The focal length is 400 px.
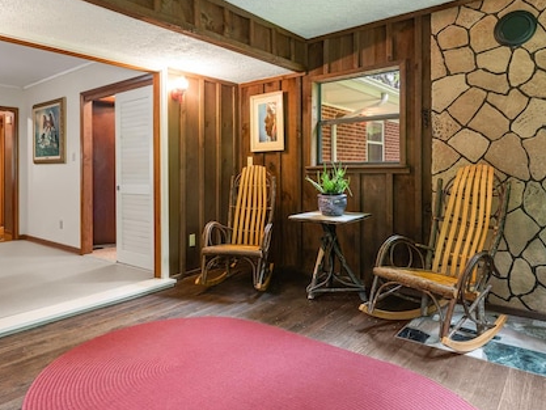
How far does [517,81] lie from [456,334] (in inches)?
74.9

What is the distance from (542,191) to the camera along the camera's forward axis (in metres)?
3.03

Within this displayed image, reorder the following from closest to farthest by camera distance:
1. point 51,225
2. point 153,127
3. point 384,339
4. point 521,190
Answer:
point 384,339 < point 521,190 < point 153,127 < point 51,225

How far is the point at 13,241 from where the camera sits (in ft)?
19.7

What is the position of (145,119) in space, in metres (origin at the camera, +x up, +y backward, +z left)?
(0.93, -4.28, 1.40)

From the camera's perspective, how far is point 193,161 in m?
4.18

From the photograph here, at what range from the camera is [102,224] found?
5962 millimetres

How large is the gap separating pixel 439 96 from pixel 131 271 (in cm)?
346

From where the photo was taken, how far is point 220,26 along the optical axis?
10.3ft

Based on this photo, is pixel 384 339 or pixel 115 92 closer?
pixel 384 339

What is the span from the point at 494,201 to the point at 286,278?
6.49 ft

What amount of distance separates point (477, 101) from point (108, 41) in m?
2.92

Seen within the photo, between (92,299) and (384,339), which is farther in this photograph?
(92,299)

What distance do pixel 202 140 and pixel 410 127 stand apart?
2.06m

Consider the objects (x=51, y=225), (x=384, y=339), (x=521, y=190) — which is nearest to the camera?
(x=384, y=339)

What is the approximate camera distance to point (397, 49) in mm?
3621

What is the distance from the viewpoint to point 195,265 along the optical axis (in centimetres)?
427

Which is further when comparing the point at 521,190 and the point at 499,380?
the point at 521,190

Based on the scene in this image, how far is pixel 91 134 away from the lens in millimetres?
5233

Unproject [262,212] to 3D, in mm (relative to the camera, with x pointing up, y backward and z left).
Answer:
(-81, -4081, 120)

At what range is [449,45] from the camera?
11.1 feet

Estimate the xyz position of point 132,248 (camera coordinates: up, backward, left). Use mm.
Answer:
(-508, -4562, 1654)

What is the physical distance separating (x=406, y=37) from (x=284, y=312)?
2.57 m
